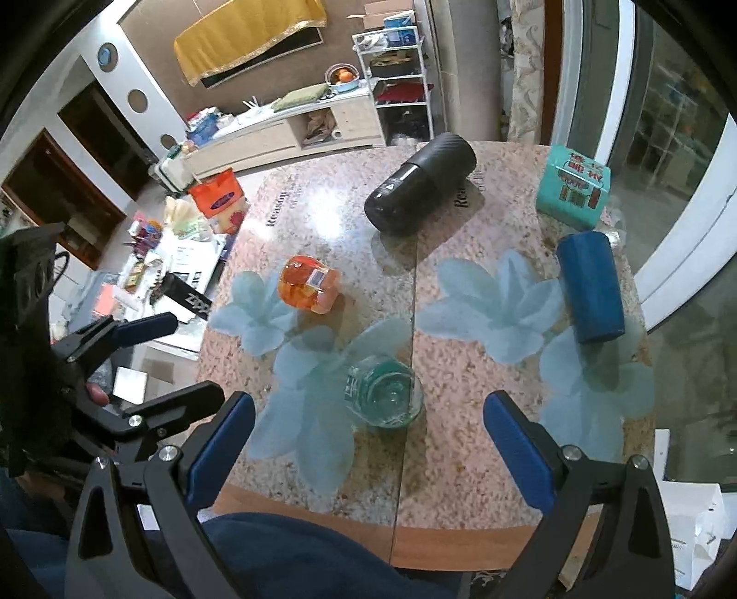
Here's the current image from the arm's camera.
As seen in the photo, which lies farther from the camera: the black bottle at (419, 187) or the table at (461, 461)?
The black bottle
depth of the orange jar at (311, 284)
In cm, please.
31.0 centimetres
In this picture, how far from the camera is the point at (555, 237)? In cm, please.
32.3 centimetres
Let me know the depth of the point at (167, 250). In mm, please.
1023 millimetres
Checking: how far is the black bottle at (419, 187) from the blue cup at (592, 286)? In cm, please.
23.8 centimetres
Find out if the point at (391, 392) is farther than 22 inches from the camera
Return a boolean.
False
